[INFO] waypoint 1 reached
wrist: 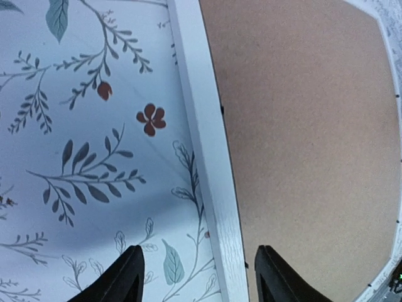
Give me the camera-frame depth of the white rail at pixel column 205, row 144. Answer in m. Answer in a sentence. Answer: The white rail at pixel column 205, row 144 is at a depth of 0.124 m.
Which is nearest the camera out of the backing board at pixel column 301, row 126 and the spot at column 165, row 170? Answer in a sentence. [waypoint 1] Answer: Looking at the backing board at pixel column 301, row 126 and the spot at column 165, row 170, what sits nearer the lens is the spot at column 165, row 170.
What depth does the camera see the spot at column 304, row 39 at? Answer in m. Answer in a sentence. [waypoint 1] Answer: The range from the camera to the spot at column 304, row 39 is 0.146 m.
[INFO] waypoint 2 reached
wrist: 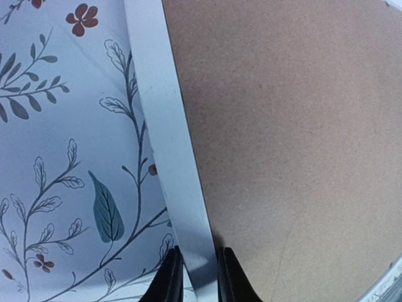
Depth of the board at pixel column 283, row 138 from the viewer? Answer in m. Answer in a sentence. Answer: The camera is separated from the board at pixel column 283, row 138 by 0.098 m.
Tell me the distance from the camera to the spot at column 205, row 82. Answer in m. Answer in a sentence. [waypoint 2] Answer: The depth at the spot at column 205, row 82 is 0.087 m.
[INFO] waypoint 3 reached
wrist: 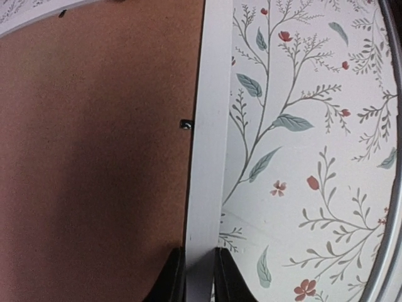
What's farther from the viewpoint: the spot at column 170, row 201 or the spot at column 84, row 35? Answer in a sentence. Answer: From the camera's viewpoint, the farther of the spot at column 170, row 201 and the spot at column 84, row 35 is the spot at column 84, row 35.
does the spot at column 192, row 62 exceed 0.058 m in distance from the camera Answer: yes
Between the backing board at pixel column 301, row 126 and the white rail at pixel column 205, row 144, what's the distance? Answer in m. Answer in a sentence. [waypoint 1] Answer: Between the backing board at pixel column 301, row 126 and the white rail at pixel column 205, row 144, the distance is 0.074 m.
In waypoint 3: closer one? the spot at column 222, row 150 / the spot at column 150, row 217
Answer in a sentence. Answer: When the spot at column 222, row 150 and the spot at column 150, row 217 are compared by distance to the camera, the closer is the spot at column 222, row 150.
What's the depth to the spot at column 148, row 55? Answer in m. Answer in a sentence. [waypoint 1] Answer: Along the camera's viewing axis, the spot at column 148, row 55 is 0.114 m out.
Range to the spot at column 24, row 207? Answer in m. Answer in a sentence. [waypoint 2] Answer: The spot at column 24, row 207 has a depth from the camera of 0.078 m.
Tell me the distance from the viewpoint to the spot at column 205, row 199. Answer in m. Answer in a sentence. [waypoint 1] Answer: The camera sees the spot at column 205, row 199 at a depth of 0.126 m.
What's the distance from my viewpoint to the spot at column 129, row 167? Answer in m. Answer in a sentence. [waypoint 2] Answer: The distance between the lens and the spot at column 129, row 167 is 0.090 m.
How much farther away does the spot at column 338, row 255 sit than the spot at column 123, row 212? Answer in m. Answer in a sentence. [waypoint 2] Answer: Relative to the spot at column 123, row 212, the spot at column 338, row 255 is further back by 0.031 m.
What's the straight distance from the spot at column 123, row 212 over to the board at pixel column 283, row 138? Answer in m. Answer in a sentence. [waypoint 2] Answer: Taking depth into account, the spot at column 123, row 212 and the board at pixel column 283, row 138 are 0.083 m apart.
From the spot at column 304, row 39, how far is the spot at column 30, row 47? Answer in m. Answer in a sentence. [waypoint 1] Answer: The straight-line distance between the spot at column 304, row 39 and the spot at column 30, row 47 is 0.196 m.
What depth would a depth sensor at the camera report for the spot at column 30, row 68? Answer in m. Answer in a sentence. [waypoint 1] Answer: The spot at column 30, row 68 sits 0.090 m from the camera.
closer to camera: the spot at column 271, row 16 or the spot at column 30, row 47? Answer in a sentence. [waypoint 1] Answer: Looking at the spot at column 271, row 16 and the spot at column 30, row 47, what sits nearer the lens is the spot at column 30, row 47.
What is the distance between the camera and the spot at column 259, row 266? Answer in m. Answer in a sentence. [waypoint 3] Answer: The estimated depth of the spot at column 259, row 266 from the camera is 0.127 m.
